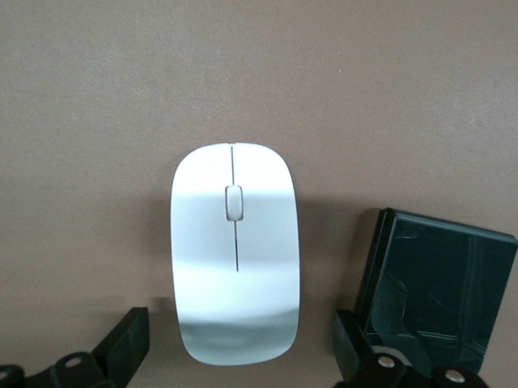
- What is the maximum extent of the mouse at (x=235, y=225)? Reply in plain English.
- The physical length of the mouse at (x=235, y=225) comes to roughly 11.2 cm.
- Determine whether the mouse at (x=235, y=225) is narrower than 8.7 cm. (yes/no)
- yes
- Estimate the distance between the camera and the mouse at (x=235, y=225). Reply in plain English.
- The range from the camera to the mouse at (x=235, y=225) is 14.6 cm.
